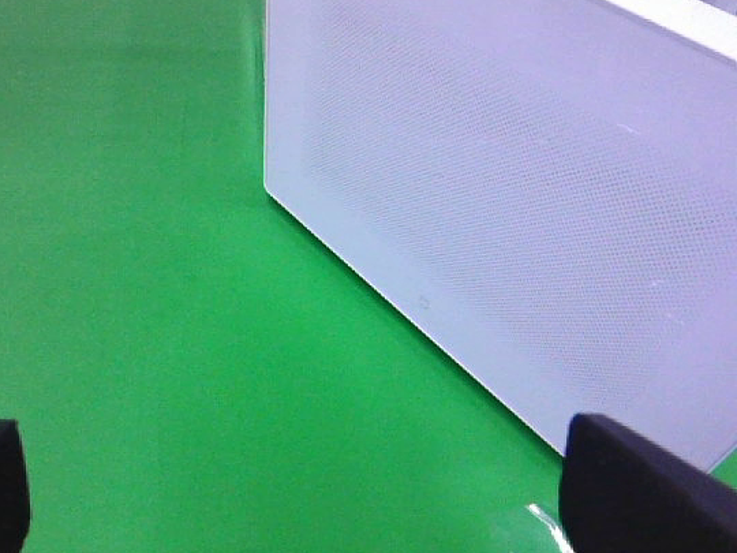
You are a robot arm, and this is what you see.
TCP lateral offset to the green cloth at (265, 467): 15 millimeters left
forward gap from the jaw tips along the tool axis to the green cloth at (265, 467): 212 millimeters
